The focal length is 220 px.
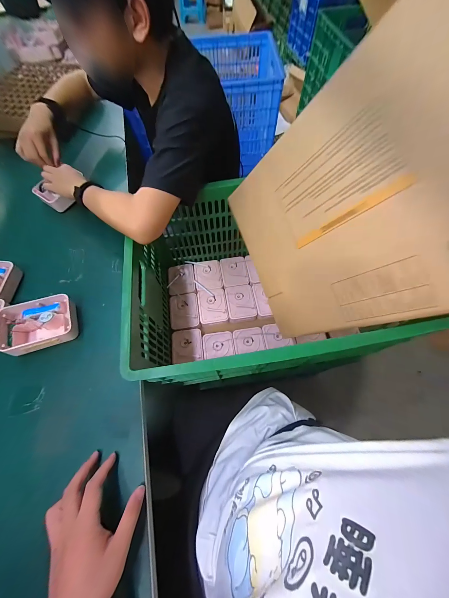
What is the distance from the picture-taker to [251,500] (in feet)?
1.082

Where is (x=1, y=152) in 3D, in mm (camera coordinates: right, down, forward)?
(-806, -530, 799)

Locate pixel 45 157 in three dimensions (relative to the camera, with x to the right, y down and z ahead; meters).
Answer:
(-0.480, -0.381, 0.593)

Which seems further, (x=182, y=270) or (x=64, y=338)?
(x=182, y=270)

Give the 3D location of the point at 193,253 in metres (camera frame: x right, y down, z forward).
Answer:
(-0.113, -0.165, 0.798)

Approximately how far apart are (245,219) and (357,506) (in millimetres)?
552

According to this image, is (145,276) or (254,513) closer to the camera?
(254,513)

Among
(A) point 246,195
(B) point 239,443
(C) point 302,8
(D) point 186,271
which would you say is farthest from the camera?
(C) point 302,8

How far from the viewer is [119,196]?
0.442 m

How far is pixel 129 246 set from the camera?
19.50 inches

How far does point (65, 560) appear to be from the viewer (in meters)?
0.281

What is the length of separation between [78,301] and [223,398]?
439 mm

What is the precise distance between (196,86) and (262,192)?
10.66 inches

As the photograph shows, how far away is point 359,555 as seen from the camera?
6.93 inches

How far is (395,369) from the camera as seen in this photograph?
106.0 centimetres

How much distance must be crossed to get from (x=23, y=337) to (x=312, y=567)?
0.564 meters

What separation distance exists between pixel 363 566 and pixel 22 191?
972 millimetres

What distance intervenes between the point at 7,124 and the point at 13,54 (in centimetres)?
50.5

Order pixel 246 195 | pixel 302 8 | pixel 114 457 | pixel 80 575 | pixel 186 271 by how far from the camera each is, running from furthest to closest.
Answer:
pixel 302 8
pixel 186 271
pixel 246 195
pixel 114 457
pixel 80 575

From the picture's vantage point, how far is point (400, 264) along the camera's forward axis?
34.7 cm

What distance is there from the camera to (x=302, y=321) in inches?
20.12

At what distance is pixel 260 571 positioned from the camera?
0.848 feet

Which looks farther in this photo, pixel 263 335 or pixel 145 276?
pixel 263 335
